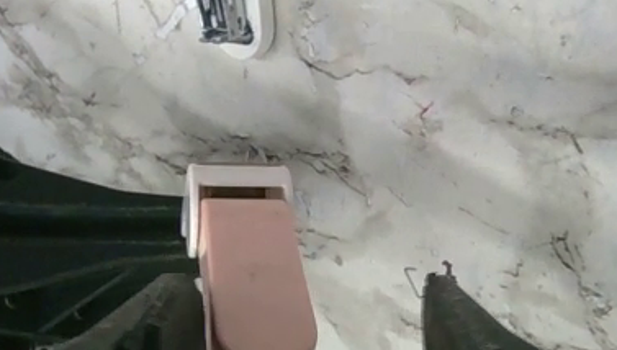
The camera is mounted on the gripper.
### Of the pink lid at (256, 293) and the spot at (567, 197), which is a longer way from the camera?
spot at (567, 197)

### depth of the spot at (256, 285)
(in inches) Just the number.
6.3

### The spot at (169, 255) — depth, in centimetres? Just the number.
23.7

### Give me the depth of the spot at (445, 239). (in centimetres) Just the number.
24.9

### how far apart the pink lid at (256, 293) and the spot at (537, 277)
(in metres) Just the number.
0.111

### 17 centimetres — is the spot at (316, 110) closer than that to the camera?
no

